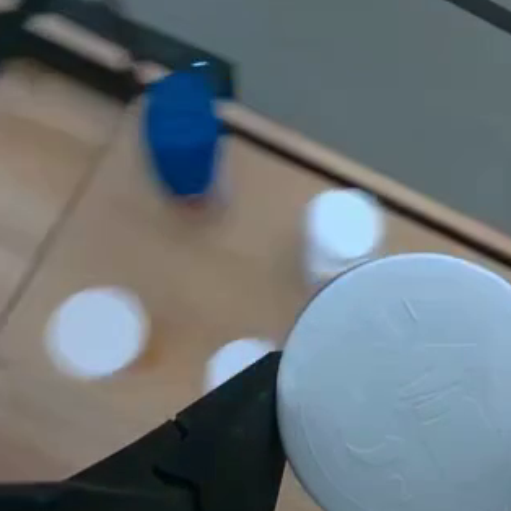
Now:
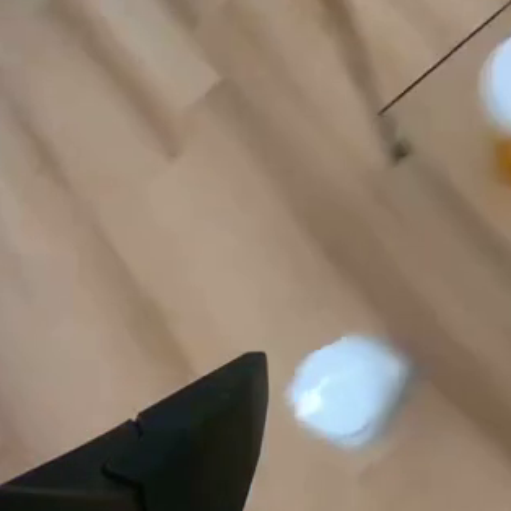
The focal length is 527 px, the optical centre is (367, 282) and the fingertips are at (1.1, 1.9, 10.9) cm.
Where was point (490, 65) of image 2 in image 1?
[56, 332]
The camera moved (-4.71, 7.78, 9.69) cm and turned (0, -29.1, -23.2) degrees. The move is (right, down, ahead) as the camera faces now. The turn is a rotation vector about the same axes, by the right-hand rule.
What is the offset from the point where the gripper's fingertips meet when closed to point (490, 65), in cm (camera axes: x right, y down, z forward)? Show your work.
Same point in image 1: (56, 332)
Lens distortion: small
With the camera's turn undone = (56, 332) rotated by (0, 29.1, 23.2) degrees = (352, 266)
Shift in y = 266 − 65 = 201 px
Pixels from centre = 266 − 282 = -16 px
Depth = (focal length × move down − pixels from centre × move ahead) ÷ shift = (527 × 7.78 − (-16) × 9.69) ÷ 201 = (4100.06 − (-155.04)) ÷ 201 = 4255.1 ÷ 201 = 21.2 cm
Right of the camera = (x − centre x) × depth ÷ focal length = (490 − 367) × 21.2 ÷ 527 = 4.9 cm
Down from the camera = (y − centre y) × depth ÷ focal length = (65 − 282) × 21.2 ÷ 527 = -8.7 cm
Offset = (right, down, depth) − fingertips = (4.9, -8.7, 21.2) − (1.1, 1.9, 10.9) = (3.8, -10.6, 10.3) cm
Between the fingers? no
